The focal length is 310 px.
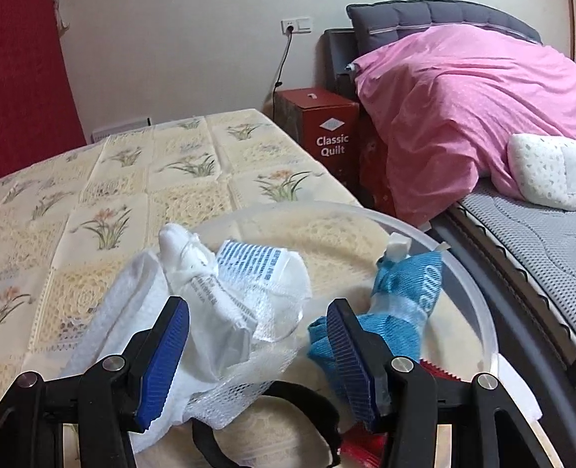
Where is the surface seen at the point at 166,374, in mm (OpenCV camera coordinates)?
(-37, 45, 85)

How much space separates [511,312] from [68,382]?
33.73 inches

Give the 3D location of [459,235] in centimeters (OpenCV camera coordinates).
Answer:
(53.4, 0.9, 85.5)

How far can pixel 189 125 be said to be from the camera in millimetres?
524

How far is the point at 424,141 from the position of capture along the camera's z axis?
0.90 metres

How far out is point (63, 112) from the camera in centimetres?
125.9

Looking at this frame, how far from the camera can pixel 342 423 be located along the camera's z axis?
5.34 inches

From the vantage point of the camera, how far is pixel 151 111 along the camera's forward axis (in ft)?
5.22

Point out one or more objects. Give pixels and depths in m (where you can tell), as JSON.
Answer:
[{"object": "black band", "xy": [306, 400]}, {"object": "printed label", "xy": [255, 269], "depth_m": 0.199}, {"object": "pink quilt", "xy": [466, 104], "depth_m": 0.777}, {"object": "white pillow", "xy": [556, 174]}, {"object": "clear plastic bowl", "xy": [471, 284]}, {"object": "white mesh cloth", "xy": [120, 314]}]

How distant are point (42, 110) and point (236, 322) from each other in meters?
1.59

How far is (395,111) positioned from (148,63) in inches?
52.61

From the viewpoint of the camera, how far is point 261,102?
1692 millimetres

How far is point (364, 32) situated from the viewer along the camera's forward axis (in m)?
1.33

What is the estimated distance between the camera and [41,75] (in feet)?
3.33

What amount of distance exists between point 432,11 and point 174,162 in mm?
1791

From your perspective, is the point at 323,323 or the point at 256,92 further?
the point at 256,92

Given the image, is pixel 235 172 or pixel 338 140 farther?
pixel 338 140

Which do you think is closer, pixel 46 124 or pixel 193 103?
pixel 46 124
